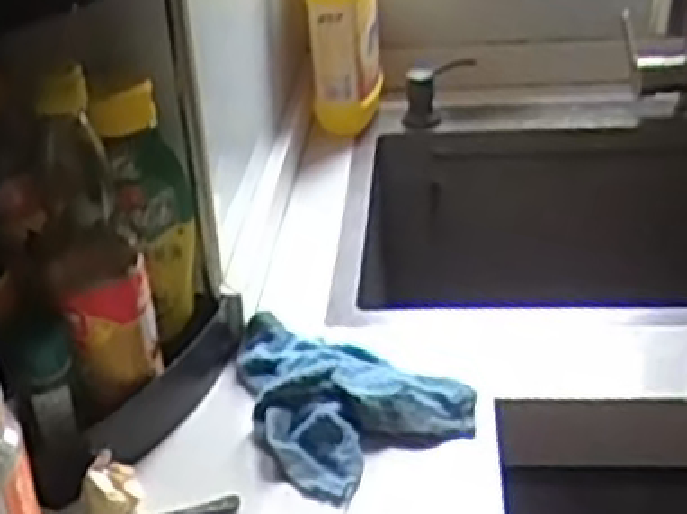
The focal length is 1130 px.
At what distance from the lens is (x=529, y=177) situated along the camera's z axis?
47.33 inches

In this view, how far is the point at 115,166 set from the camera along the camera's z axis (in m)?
0.709

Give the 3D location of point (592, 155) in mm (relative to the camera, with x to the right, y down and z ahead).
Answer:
(260, -106, 1190)

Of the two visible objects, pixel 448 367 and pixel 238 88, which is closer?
pixel 448 367

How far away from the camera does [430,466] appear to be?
0.726m

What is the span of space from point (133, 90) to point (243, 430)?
23.5cm

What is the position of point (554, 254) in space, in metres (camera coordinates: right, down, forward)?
(0.234, -0.003, 1.261)

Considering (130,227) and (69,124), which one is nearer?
(69,124)

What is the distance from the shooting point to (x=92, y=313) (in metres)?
0.696

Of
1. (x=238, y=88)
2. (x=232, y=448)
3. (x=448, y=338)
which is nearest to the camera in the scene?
(x=232, y=448)

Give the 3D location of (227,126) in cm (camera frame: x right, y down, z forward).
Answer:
(-12.3, -13.8, 119.0)

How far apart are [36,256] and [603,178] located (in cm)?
66.6

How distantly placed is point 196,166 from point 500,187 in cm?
52.4

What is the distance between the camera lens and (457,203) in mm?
1225

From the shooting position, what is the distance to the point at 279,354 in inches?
31.53

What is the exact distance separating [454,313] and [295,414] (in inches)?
6.57

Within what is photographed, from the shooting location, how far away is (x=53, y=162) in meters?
0.674

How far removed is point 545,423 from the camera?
78.2 centimetres

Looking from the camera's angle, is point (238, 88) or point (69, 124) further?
point (238, 88)

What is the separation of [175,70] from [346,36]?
1.350 ft

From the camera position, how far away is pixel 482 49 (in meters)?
1.242

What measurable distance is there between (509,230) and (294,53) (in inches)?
12.44

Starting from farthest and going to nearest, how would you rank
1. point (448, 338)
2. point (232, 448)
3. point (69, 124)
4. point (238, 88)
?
point (238, 88)
point (448, 338)
point (232, 448)
point (69, 124)
